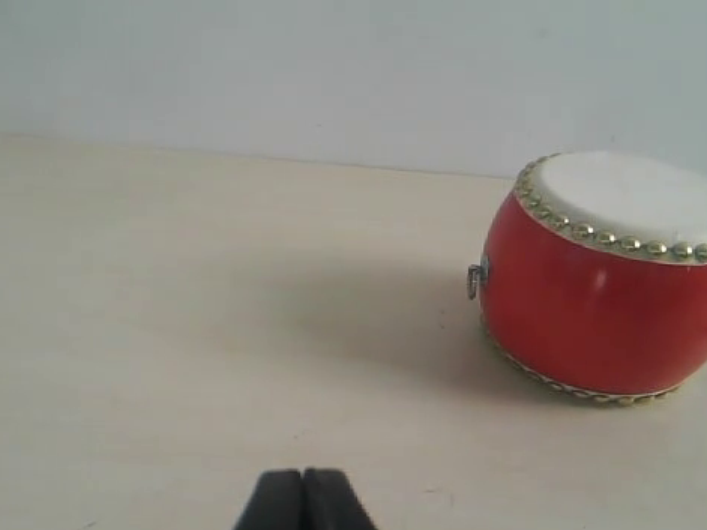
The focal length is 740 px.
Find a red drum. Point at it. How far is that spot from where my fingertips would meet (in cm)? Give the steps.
Where the fingertips would meet: at (304, 523), depth: about 12.0 cm
Red drum: at (613, 277), depth: about 36.3 cm
Ahead = object depth - fingertip depth = 36.3 - 12.0 = 24.3 cm
Right of the fingertips: about 15.4 cm
Down from the fingertips: about -5.6 cm
Distance = sqrt(ahead^2 + right^2 + down^2) = sqrt(24.3^2 + 15.4^2 + (-5.6)^2) = 29.3 cm
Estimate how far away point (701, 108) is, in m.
0.620
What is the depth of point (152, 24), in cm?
61.7
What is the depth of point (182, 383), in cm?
40.7
